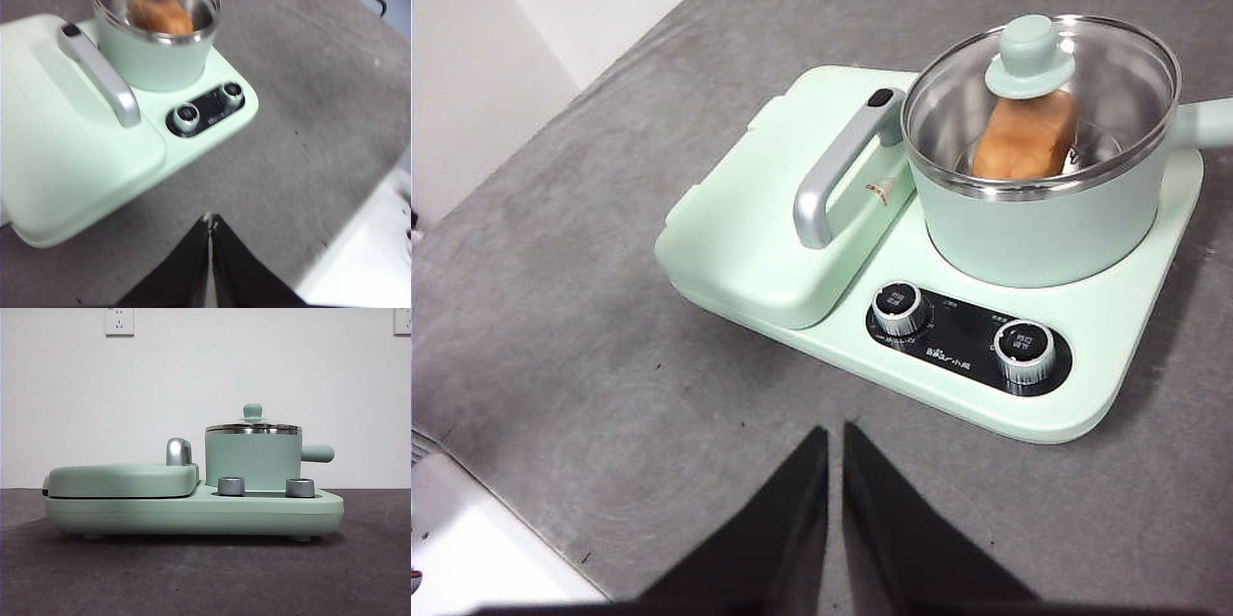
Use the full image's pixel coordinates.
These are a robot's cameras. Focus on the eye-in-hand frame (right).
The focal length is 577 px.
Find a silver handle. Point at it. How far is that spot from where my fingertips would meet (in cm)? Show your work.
Where the fingertips would meet: pixel (837, 444), depth ≈ 12.3 cm
Silver handle: pixel (837, 155), depth ≈ 41.0 cm
Forward = object depth - fingertip depth = 41.0 - 12.3 = 28.7 cm
Right of the fingertips ≈ 0.3 cm
Down from the fingertips ≈ -13.7 cm
Straight-line distance = √(forward² + right² + down²) = √(28.7² + 0.3² + (-13.7)²) = 31.8 cm
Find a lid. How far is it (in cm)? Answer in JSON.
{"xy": [1034, 79], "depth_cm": 32.9}
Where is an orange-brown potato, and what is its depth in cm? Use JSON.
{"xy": [1025, 134], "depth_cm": 34.7}
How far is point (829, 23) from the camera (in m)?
0.805
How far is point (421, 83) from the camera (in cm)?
127.6
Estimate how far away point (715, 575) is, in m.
0.071
